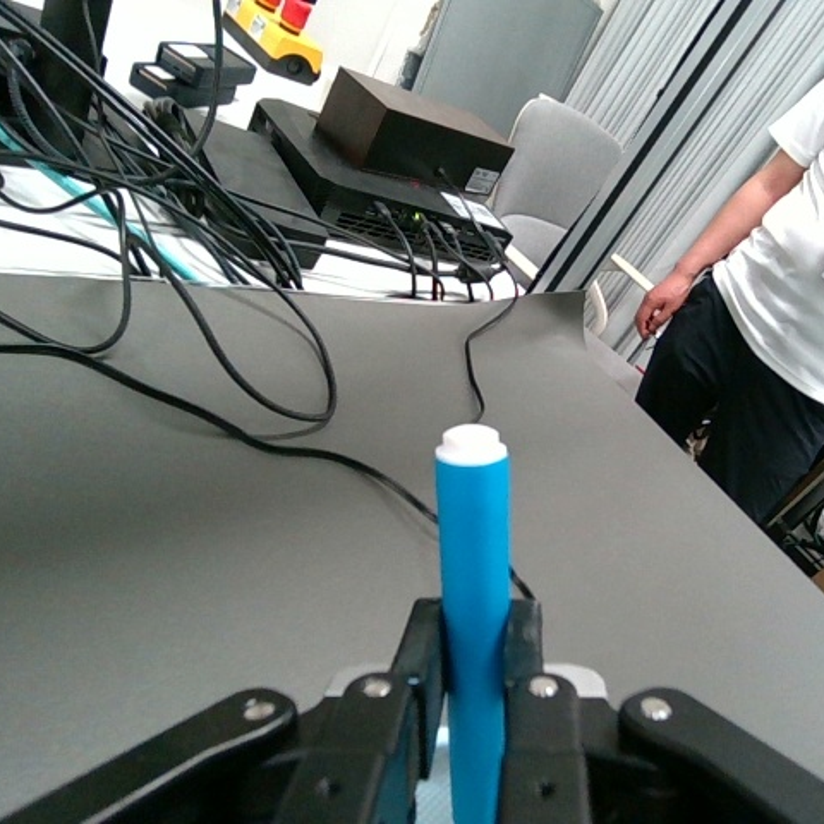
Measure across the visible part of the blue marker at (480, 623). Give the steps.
Actual span ~ 1.4 cm
Opposite edges: (445, 625), (507, 622)
Span in pixels = sqrt((507 - 445)**2 + (625 - 622)**2) = 62 px
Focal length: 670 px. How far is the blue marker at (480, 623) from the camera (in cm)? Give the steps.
Depth = focal length * actual span / span in pixels = 670 * 1.4 / 62 = 15.1 cm
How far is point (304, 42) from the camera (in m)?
0.94
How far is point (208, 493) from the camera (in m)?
0.33
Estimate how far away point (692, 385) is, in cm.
129.9
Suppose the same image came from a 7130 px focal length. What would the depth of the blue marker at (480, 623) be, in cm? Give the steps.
Depth = focal length * actual span / span in pixels = 7130 * 1.4 / 62 = 161.0 cm
